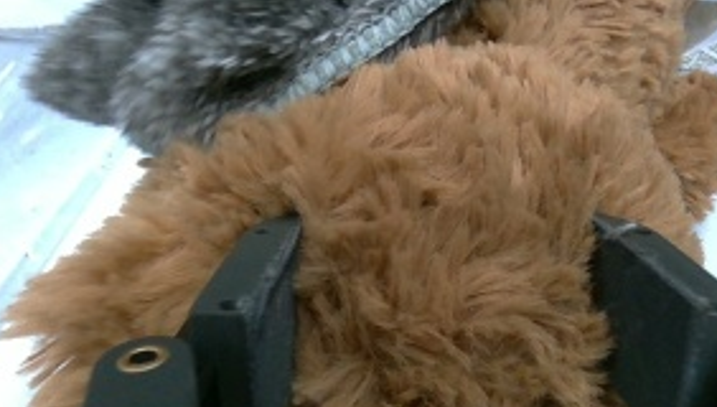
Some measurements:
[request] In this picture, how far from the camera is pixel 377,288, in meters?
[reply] 0.085 meters
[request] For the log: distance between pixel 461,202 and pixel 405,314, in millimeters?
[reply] 20 millimeters
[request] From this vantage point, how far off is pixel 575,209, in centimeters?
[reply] 8.7 centimeters
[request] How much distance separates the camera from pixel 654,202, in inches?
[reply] 3.6 inches
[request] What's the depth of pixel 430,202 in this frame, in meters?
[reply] 0.088 meters
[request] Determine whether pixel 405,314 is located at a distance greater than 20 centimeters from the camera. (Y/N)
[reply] N
